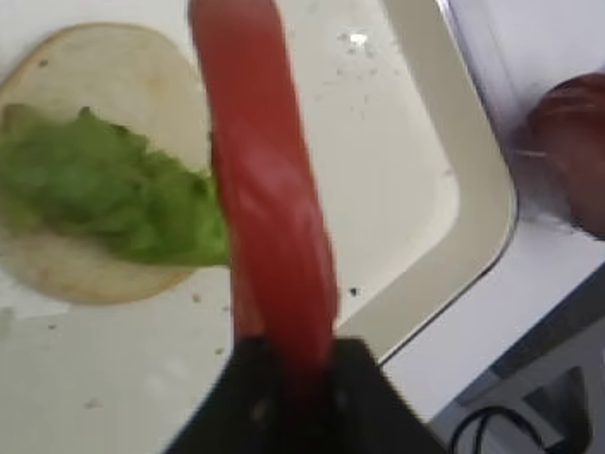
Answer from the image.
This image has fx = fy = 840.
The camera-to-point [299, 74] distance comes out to 305 mm.
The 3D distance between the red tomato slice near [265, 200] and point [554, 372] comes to 462 mm.
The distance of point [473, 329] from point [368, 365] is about 279 mm.
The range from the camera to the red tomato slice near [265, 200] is 104 mm.
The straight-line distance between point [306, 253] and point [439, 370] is 279 mm.
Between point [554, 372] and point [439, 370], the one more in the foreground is point [439, 370].
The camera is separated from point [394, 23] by 317 mm.
